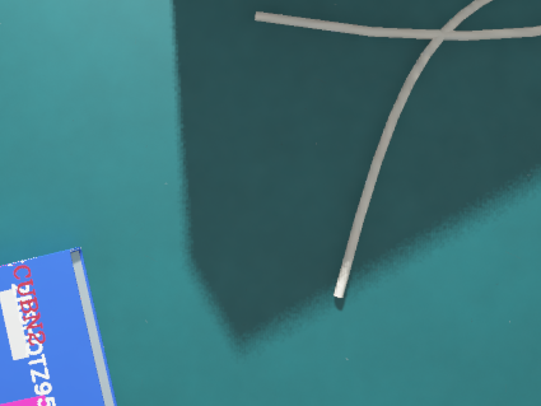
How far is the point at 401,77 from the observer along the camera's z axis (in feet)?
1.628

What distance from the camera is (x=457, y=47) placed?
496mm

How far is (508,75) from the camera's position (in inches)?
19.56

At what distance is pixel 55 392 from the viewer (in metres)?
0.469

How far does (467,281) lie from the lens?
0.499m

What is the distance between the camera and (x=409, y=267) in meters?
0.499

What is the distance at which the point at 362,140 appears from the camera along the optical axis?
49.7cm

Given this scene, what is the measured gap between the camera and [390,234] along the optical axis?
49.8 centimetres

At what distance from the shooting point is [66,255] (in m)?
0.467
